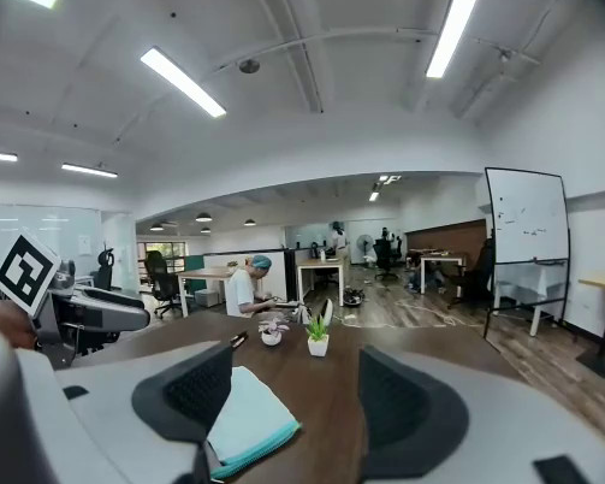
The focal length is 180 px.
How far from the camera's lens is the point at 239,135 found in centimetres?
317.2

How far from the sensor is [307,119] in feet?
9.486

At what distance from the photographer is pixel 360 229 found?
17.566 ft

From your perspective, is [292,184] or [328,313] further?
[292,184]

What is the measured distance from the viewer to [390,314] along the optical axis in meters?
2.351

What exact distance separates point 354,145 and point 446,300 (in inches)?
117.51

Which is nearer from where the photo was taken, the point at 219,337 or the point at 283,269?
the point at 219,337

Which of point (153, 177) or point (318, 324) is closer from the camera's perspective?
point (318, 324)

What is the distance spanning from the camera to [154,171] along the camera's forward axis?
148.55 inches

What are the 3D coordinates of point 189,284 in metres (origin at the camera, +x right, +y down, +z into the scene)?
(-2.280, 0.839, 3.216)

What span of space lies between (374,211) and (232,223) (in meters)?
4.344

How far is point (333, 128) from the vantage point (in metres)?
2.796

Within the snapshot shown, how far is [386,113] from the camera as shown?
2600mm

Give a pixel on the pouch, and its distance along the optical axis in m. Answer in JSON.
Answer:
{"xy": [249, 420], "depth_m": 0.220}

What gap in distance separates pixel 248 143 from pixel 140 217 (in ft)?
12.154

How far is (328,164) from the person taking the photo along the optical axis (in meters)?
2.808

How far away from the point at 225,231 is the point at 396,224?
5.255 metres

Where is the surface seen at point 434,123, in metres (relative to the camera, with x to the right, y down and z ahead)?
(2.208, -2.003, 2.406)
